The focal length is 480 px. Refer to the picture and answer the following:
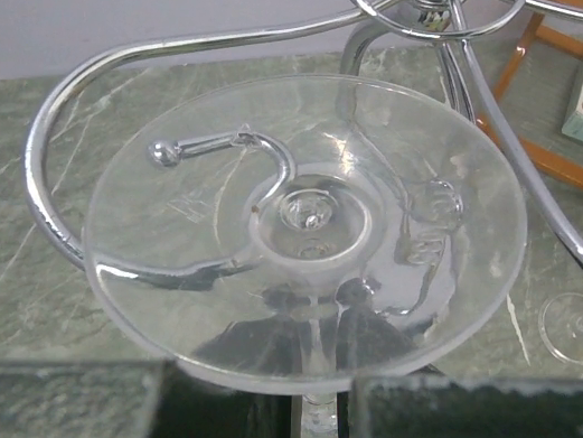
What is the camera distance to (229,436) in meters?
0.048

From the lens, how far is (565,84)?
0.508 m

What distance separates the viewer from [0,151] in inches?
20.29

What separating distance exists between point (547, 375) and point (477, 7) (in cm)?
39.5

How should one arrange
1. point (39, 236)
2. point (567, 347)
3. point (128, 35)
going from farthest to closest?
point (128, 35) > point (39, 236) > point (567, 347)

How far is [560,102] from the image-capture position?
1.636 feet

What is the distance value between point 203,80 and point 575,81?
0.404m

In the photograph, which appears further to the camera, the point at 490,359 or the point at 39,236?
the point at 39,236

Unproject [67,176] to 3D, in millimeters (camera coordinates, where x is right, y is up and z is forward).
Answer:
(-216, 41, 498)

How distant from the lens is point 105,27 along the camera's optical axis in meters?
0.521

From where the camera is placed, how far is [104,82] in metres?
0.551

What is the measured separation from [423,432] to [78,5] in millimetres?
561

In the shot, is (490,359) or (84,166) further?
(84,166)

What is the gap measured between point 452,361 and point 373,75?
319 mm

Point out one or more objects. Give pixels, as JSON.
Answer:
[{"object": "inverted wine glass", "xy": [303, 223]}]

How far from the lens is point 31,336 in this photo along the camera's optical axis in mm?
428

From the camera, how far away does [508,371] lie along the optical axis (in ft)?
1.276

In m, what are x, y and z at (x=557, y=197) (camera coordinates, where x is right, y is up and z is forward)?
(0.268, 0.022, 0.458)
